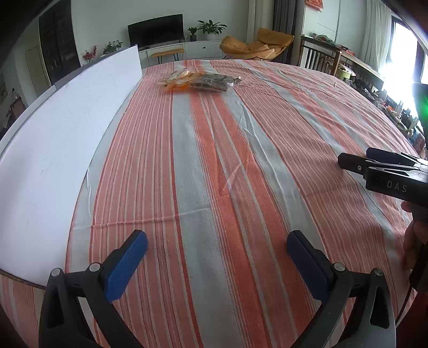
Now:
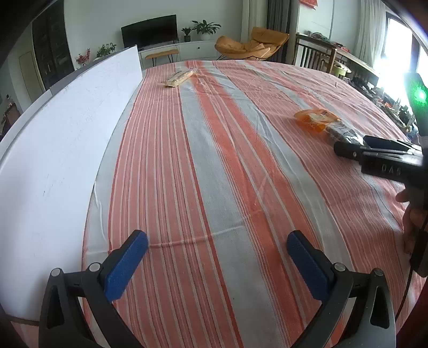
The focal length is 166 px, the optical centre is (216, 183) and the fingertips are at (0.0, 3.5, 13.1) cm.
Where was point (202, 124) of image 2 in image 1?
[187, 118]
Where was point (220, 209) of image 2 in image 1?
[190, 192]
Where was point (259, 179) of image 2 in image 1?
[232, 167]
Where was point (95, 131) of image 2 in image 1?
[91, 123]
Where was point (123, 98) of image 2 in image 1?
[121, 95]
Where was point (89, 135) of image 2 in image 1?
[86, 126]
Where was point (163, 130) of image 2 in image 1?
[152, 123]
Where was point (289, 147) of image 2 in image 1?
[268, 139]
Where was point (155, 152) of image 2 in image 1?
[142, 143]
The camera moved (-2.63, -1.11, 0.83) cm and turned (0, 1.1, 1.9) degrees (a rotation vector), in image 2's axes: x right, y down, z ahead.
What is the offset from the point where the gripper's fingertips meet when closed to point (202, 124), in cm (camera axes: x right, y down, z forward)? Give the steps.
Same point in image 1: (187, 118)
Lens distortion: too large to triangulate
Estimated depth ≈ 18.6 cm
Right of the camera ≈ -1.7 cm
Down from the camera ≈ -6.9 cm
From the fingertips = (right, down, depth) - fingertips = (-1.7, -6.9, 18.6) - (0.0, 3.5, 13.1) = (-1.7, -10.4, 5.5) cm
Between the fingers? no
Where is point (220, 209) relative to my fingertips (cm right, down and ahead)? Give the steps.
Same point in image 1: (190, 192)
Lens distortion: small
With the camera's turn undone = (190, 192) rotated by (0, -1.1, -1.9) degrees = (187, 193)
Shift in x = 187 - 220 = -33 px
Pixels from centre = 187 - 216 = -29 px
Depth = (focal length × move right - pixels from centre × move ahead) / shift = (166 × (-2.63) - (-29) × 0.83) / (-33) = (-436.58 - (-24.07)) / (-33) = -412.51 / (-33) = 12.5 cm
Right of the camera = (x - centre x) × depth / focal length = (220 - 216) × 12.5 / 166 = 0.3 cm
Down from the camera = (y - centre y) × depth / focal length = (209 - 183) × 12.5 / 166 = 2.0 cm
From the fingertips = (right, down, depth) - fingertips = (0.3, 2.0, 12.5) - (0.0, 3.5, 13.1) = (0.3, -1.5, -0.6) cm
Between the fingers? maybe
